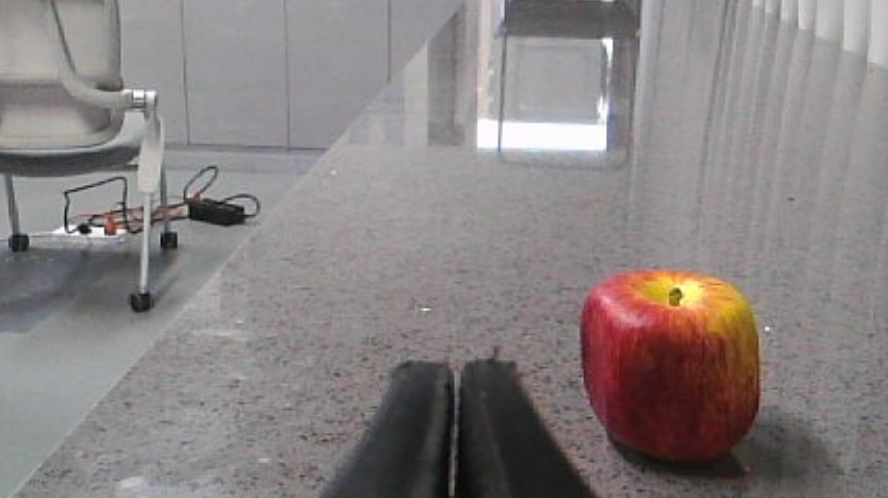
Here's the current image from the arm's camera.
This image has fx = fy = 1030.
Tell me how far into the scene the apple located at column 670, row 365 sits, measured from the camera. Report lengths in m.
0.375 meters, roughly.

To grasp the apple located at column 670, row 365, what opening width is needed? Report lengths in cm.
Looks like 6.6 centimeters.

